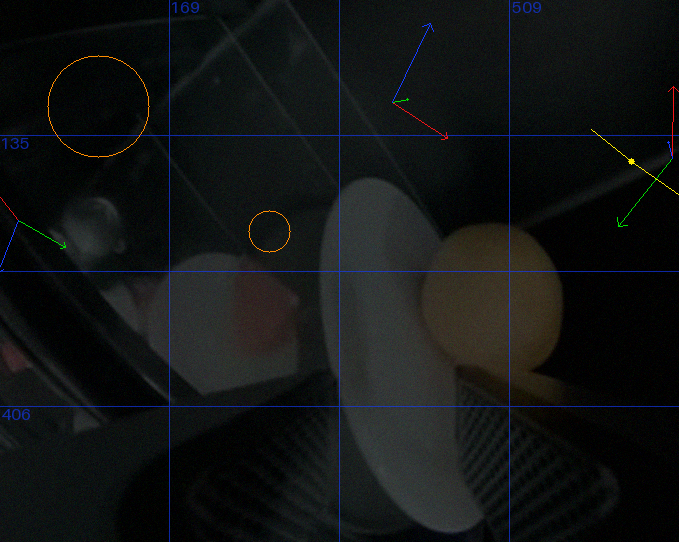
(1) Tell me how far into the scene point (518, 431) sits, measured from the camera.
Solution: 75 mm
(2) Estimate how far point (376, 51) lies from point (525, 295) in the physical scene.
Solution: 219 mm
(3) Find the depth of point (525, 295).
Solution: 138 mm
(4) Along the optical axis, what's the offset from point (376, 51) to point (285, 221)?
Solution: 87 mm
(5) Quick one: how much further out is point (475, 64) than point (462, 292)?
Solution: 93 mm
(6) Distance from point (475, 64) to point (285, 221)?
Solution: 210 mm
